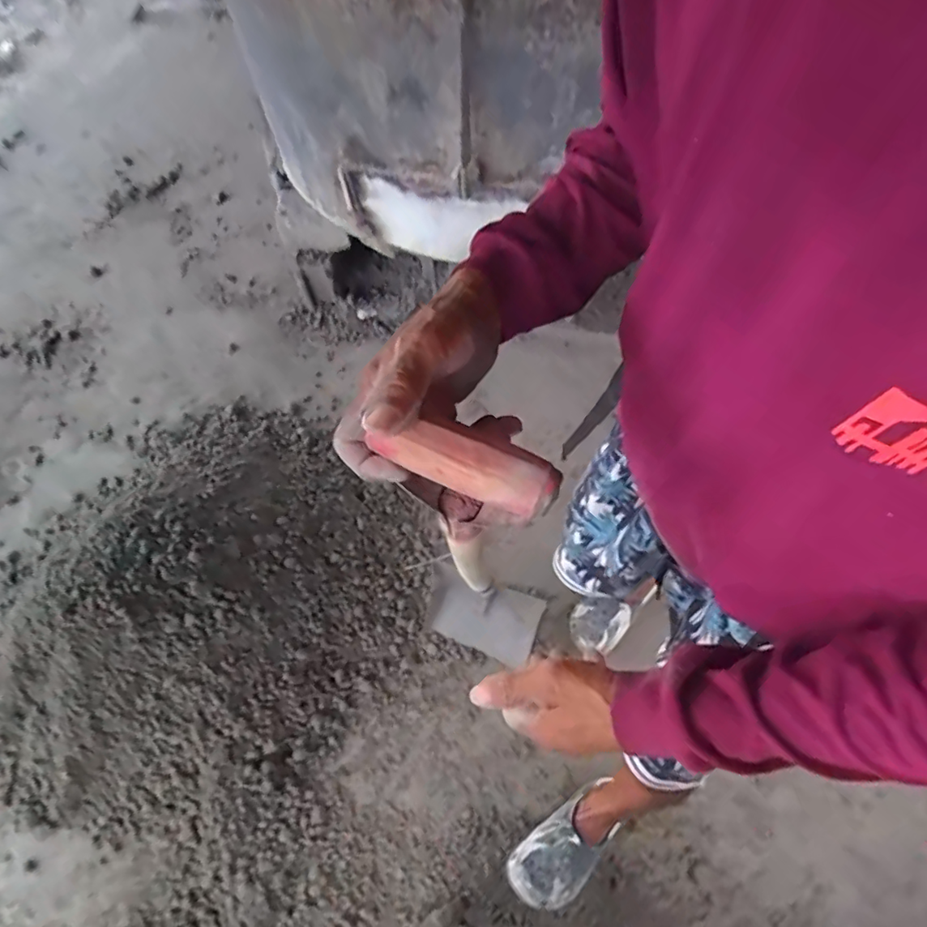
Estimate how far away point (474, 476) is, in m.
0.276
